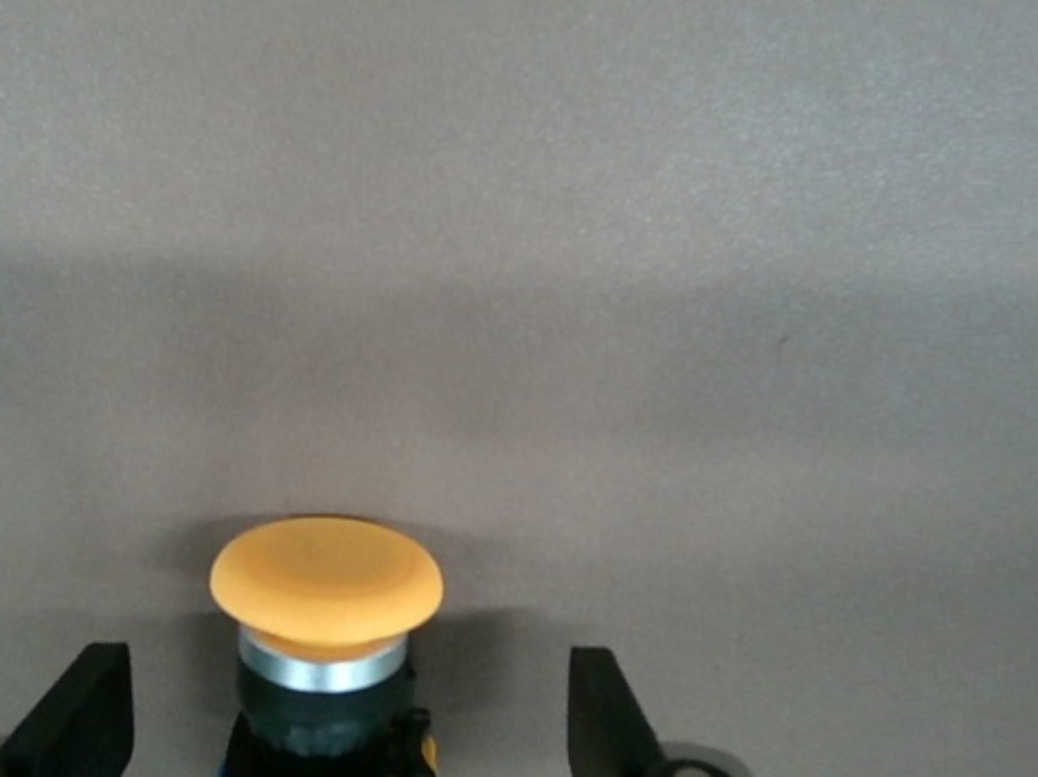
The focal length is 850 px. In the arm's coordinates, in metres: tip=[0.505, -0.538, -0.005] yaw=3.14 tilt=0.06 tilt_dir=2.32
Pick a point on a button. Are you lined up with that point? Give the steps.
Button: pixel (325, 604)
Going straight down, the gripper lands at: (348, 704)
Gap right in the image: about -0.002 m
Gap up in the image: about 0.031 m
Image right, in the arm's axes = (cos(yaw), sin(yaw)) = (cos(3.14), sin(3.14)) = (-1.000, 0.002)
Image up, in the arm's axes = (-sin(yaw), cos(yaw)) = (-0.002, -1.000)
Move = gap right * image right + gap up * image up = -0.002 * (-1.000, 0.002) + 0.031 * (-0.002, -1.000) = (0.002, -0.031) m
New position = tip + move = (0.505, -0.538) + (0.002, -0.031) = (0.507, -0.569) m
Length of the move = sqrt(0.002^2 + (-0.031)^2) = 0.031 m
Lined up (within 0.02 m)? 0.031 >= 0.02, so no
